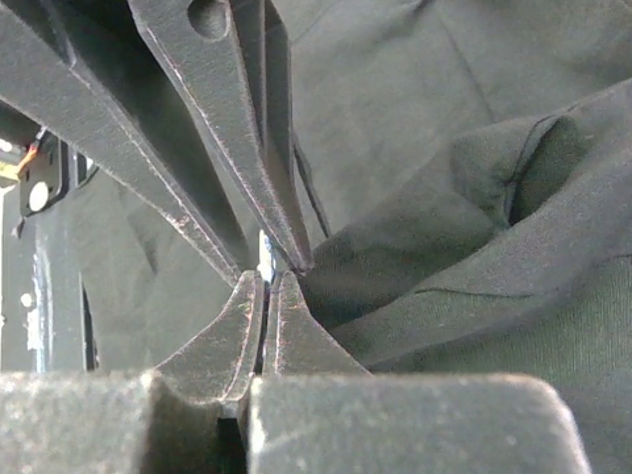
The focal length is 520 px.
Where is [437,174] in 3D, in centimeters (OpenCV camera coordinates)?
(4.8, -2.5, 20.4)

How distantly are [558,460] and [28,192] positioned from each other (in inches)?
22.46

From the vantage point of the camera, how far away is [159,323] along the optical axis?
366mm

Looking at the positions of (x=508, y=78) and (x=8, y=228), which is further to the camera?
(x=8, y=228)

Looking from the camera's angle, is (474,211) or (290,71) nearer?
(290,71)

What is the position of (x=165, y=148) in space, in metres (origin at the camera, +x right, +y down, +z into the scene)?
(-0.038, -0.022, 0.126)

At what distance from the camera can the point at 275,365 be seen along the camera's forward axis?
83 millimetres

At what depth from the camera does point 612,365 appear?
15.7 cm

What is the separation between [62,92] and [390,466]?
0.345 ft

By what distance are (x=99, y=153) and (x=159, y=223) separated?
0.917 feet

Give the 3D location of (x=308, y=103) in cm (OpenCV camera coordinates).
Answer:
(-0.5, -8.9, 34.1)

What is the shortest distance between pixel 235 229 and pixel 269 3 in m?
0.067

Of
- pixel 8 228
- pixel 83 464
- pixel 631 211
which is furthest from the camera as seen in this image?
pixel 8 228

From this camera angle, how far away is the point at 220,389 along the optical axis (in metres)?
0.071

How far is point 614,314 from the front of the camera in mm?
156

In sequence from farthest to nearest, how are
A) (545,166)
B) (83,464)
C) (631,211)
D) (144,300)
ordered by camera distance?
(144,300) > (545,166) > (631,211) > (83,464)

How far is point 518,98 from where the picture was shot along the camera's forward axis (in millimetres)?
264

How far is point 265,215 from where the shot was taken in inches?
5.40

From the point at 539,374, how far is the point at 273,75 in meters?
0.122

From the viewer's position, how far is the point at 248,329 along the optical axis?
3.91 inches

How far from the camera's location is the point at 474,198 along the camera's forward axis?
0.197 meters

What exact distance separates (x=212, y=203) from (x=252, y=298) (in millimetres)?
35

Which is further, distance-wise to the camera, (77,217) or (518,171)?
(77,217)
